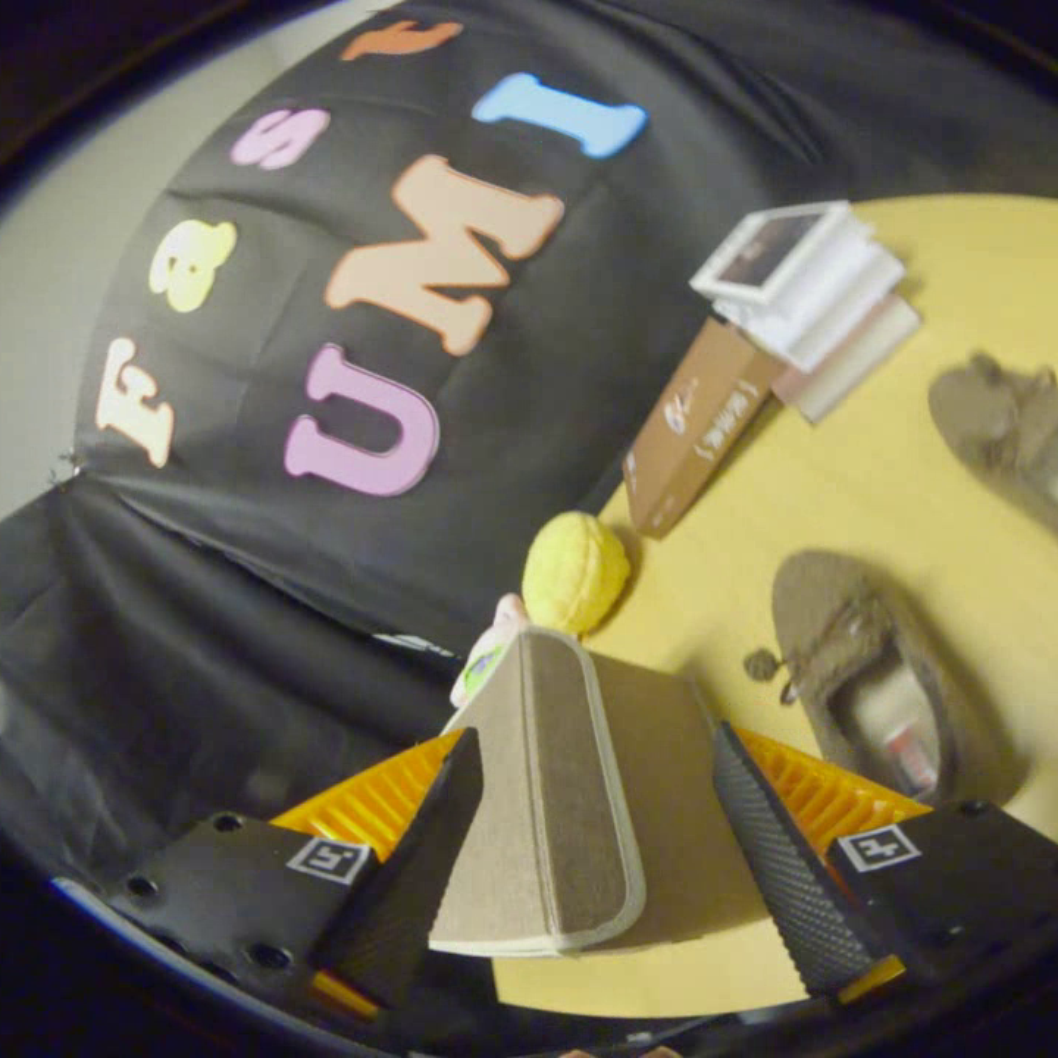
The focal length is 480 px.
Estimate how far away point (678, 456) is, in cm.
52.5
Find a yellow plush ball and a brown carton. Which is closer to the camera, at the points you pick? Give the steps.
Yellow plush ball: at (572, 567), depth: about 56.6 cm
Brown carton: at (710, 401), depth: about 48.8 cm
Depths: 48.8 < 56.6
Closer: brown carton
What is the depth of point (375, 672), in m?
0.958
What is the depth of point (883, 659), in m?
0.197
